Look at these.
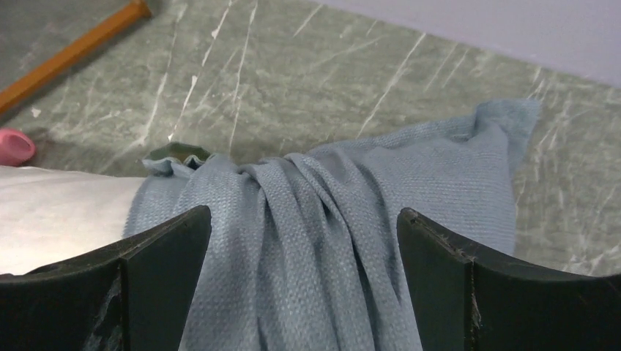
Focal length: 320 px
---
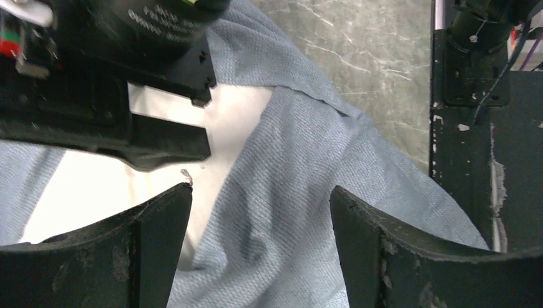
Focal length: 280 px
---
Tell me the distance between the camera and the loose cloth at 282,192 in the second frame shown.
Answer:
208 mm
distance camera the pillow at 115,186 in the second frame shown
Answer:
216 mm
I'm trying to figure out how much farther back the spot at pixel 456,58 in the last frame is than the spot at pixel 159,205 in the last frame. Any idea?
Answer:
250 mm
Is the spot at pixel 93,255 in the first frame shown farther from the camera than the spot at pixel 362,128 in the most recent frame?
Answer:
no
